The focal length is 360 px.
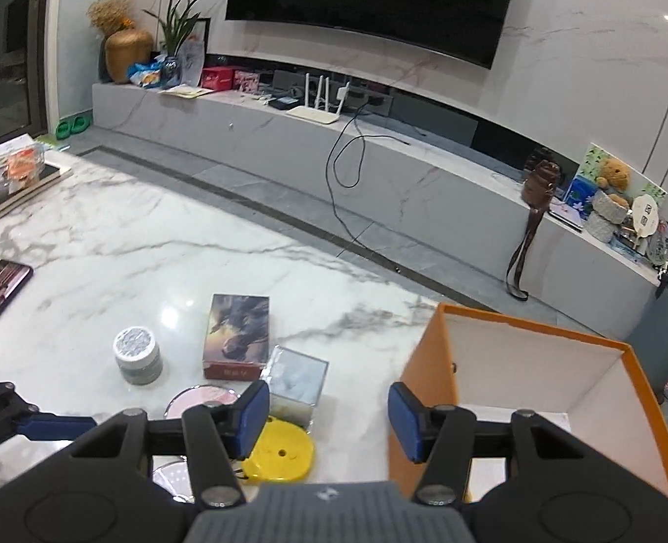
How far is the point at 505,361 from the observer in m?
0.281

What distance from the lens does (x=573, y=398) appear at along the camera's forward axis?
31.0 centimetres

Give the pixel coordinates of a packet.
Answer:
(1, 180)

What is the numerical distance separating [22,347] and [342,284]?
14.64 inches

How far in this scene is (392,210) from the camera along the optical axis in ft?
4.446

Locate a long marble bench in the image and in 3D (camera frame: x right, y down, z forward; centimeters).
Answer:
(385,167), at (18.3, -37.5, 128.4)

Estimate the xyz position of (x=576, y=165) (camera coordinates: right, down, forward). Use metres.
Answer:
(0.936, -0.433, 1.162)

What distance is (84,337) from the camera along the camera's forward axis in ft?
0.986

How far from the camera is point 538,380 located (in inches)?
11.58

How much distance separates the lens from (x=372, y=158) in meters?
1.289

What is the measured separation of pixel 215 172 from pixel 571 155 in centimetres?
148.1

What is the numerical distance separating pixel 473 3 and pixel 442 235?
2.910 feet

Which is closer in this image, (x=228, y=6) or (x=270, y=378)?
(x=270, y=378)

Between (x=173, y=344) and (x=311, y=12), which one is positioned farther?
(x=311, y=12)

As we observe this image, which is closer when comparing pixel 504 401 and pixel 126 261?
pixel 504 401

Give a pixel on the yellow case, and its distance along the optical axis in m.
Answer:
(282, 455), 0.241 m

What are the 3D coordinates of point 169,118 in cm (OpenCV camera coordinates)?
(-82.1, -79.0, 162.2)

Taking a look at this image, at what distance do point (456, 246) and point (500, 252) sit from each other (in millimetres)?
162

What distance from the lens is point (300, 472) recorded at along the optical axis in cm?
22.9

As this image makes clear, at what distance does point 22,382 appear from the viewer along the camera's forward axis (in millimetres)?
239
